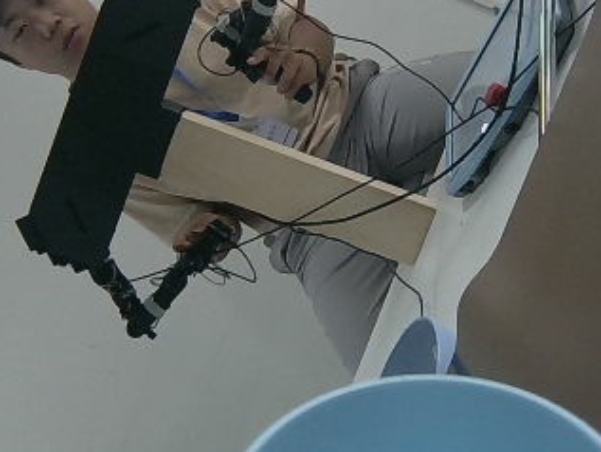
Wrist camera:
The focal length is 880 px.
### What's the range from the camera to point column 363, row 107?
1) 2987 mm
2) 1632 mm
2

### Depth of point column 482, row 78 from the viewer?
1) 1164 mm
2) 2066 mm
1

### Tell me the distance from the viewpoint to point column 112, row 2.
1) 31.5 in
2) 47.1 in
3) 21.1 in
2

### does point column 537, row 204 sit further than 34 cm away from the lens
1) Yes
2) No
1

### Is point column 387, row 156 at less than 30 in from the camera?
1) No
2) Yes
1

